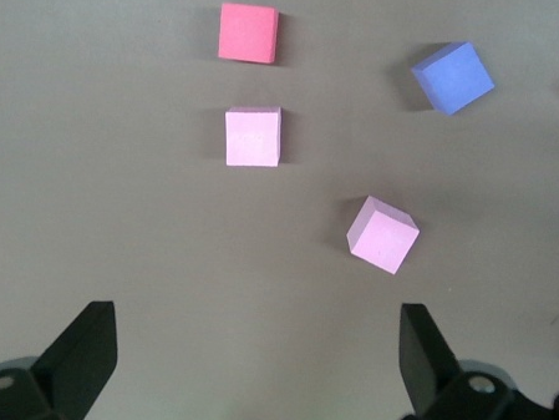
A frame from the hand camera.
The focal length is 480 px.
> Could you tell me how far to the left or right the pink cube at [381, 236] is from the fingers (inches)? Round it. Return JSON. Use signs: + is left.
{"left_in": -5}
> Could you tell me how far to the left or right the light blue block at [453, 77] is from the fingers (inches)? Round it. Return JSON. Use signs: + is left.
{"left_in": -8}
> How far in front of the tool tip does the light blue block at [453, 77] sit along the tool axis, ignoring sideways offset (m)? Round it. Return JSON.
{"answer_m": 0.38}
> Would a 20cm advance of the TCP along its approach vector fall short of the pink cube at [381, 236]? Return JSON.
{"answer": true}
